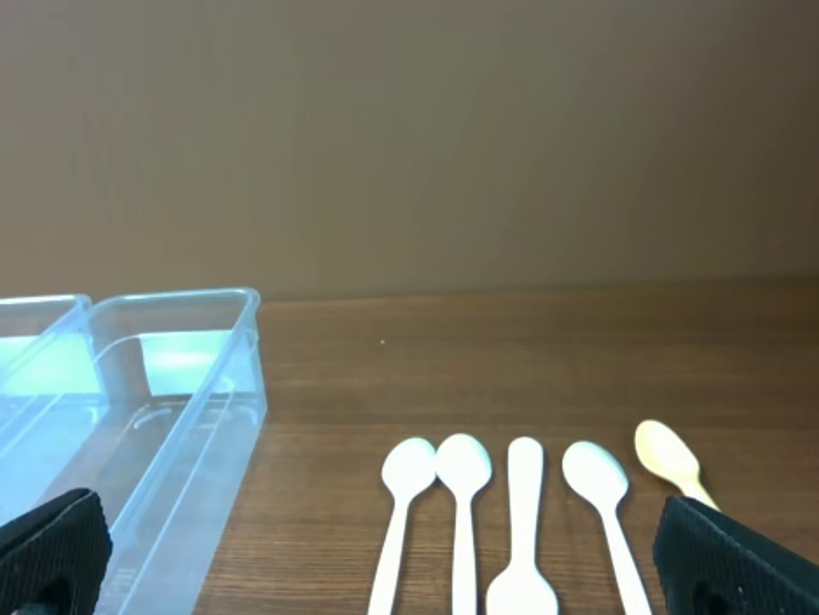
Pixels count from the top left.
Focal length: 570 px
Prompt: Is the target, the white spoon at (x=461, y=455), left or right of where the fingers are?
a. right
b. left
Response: a

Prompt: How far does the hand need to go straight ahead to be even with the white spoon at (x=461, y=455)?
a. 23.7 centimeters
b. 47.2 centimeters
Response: a

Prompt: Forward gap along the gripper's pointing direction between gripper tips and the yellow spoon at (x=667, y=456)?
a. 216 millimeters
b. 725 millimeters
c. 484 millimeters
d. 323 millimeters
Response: a

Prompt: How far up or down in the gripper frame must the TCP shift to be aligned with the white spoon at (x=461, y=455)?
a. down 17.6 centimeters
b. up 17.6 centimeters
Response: a

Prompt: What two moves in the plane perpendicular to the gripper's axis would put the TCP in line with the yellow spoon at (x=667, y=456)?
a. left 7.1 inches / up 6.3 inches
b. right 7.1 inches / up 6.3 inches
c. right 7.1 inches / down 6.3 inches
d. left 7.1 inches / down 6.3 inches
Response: c

